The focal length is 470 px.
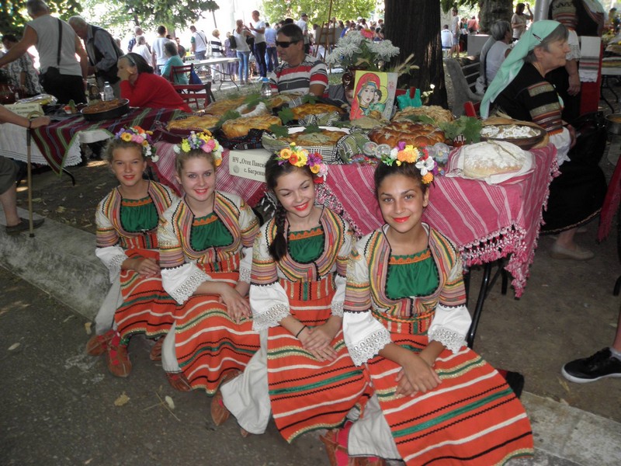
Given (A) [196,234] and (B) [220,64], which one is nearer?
(A) [196,234]

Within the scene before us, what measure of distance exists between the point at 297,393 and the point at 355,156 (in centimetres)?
139

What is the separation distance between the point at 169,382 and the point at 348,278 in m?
1.51

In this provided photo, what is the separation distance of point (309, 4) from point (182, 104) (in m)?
24.7

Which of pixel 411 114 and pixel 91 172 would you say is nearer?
pixel 411 114

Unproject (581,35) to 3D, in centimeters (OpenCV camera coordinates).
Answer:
(350, -255, 603)

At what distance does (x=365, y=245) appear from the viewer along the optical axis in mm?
2287

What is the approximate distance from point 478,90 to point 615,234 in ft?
10.6

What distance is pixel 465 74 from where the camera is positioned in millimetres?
7320

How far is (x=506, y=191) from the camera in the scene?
2268mm

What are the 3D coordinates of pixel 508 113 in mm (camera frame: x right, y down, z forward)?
(1513, -909, 3561)

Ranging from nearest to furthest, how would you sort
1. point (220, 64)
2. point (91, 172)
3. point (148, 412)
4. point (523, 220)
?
point (523, 220)
point (148, 412)
point (91, 172)
point (220, 64)

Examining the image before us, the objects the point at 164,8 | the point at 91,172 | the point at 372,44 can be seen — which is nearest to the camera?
the point at 372,44

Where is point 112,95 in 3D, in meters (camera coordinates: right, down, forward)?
(-3.35, -2.32, 7.92)

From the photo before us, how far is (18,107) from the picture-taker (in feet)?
16.1

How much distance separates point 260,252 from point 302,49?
3379 millimetres

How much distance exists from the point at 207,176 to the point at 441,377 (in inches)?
68.6

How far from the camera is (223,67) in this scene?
671 inches

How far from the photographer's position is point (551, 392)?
270cm

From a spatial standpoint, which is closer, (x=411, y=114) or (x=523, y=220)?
(x=523, y=220)

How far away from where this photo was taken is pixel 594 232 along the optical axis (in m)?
4.51

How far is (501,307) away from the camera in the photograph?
3.56 metres

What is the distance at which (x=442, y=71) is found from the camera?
7082mm
